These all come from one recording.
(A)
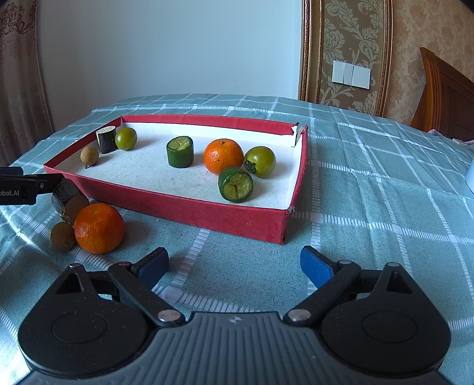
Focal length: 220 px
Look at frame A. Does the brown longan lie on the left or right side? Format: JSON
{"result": "left"}
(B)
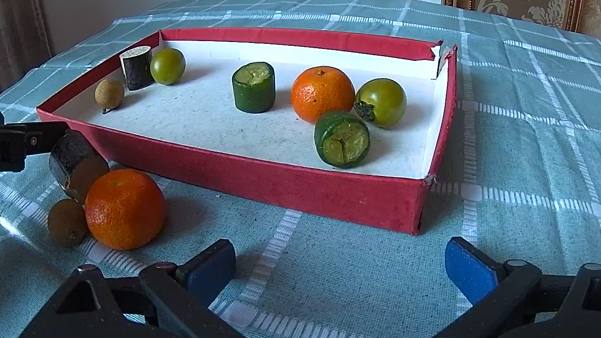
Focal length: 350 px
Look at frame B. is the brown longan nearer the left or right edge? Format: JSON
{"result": "left"}
